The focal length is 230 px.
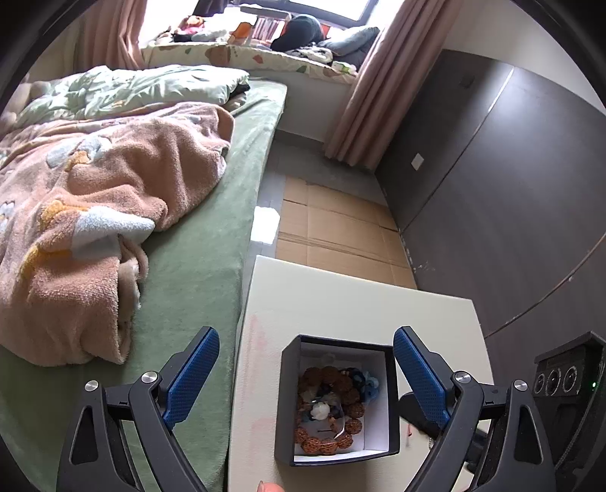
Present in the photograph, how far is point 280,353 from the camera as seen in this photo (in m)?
0.234

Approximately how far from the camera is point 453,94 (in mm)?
824

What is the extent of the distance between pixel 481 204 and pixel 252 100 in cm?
97.5

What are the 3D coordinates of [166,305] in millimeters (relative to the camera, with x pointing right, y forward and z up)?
(-150, 218, -47)

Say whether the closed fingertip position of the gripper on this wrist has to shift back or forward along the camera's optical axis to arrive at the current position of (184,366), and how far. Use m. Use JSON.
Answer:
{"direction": "back", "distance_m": 0.056}

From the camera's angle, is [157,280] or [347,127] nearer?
[157,280]

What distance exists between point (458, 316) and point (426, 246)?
74.8 centimetres

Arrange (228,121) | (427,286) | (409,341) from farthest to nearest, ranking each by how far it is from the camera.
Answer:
(427,286)
(228,121)
(409,341)

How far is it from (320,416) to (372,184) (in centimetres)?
160.1

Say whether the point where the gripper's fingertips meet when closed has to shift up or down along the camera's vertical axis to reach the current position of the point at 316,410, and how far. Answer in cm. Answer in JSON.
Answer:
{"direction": "down", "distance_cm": 9.9}

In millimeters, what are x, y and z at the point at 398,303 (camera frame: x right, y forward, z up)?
(142, 332, -62)

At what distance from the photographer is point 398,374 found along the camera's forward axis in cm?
26.0

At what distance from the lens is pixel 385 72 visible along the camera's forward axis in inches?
37.59

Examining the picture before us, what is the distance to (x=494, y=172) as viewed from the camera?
2.084ft

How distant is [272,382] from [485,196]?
96.1cm

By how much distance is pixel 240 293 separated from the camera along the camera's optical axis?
275 mm

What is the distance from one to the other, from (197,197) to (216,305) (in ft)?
0.560

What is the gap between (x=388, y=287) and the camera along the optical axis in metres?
0.345

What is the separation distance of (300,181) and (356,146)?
1.615ft

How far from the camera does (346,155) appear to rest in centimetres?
146.0

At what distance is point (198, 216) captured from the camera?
30.8 cm

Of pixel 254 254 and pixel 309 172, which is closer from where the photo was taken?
pixel 254 254

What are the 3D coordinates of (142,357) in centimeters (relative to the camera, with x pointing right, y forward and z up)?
(-16.1, 17.6, -9.3)

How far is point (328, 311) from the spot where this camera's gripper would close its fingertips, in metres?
0.161

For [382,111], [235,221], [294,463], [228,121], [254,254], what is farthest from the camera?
[382,111]

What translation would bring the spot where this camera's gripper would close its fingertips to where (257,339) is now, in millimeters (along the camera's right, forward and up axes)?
(-50, 104, -46)

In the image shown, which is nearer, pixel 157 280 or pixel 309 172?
pixel 157 280
